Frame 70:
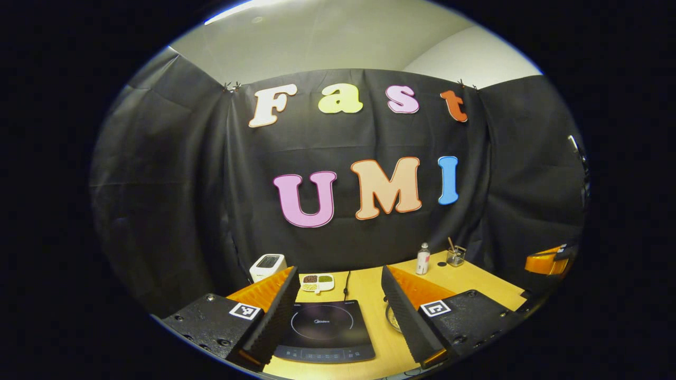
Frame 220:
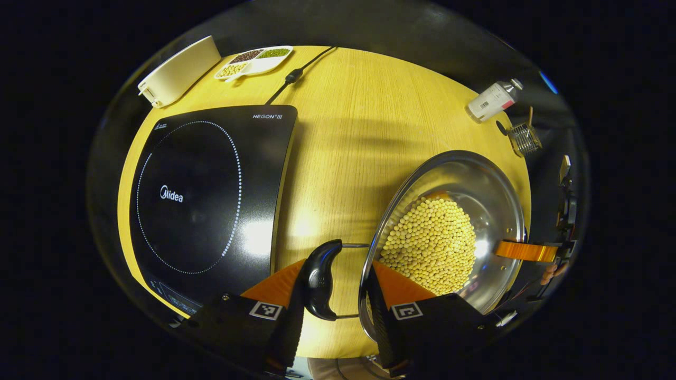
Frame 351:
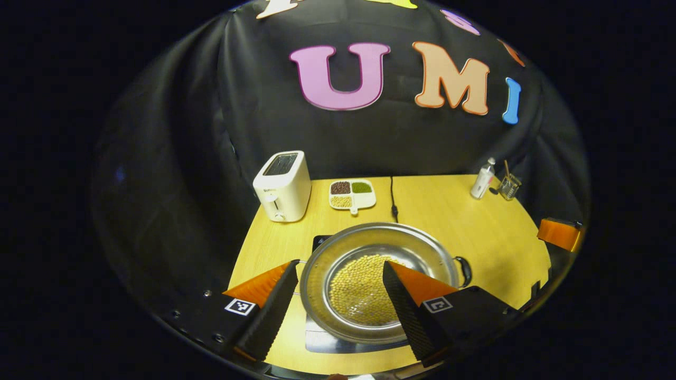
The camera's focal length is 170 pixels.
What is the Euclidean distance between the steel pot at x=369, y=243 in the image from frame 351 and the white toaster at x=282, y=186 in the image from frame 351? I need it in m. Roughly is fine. Roughly 0.25 m.
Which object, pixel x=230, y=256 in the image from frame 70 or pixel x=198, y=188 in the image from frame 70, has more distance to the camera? That would be pixel x=230, y=256 in the image from frame 70.
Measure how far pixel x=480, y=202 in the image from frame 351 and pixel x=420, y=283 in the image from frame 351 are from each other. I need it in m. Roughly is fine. approx 0.61 m
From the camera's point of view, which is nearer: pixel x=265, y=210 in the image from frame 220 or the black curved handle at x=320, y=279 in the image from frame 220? Closer: the black curved handle at x=320, y=279 in the image from frame 220
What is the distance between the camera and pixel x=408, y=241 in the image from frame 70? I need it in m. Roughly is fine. 0.79 m or so.
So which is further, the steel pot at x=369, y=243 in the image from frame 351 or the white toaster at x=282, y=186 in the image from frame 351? I'd go with the white toaster.
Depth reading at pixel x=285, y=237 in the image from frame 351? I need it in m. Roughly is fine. That's 0.43 m.
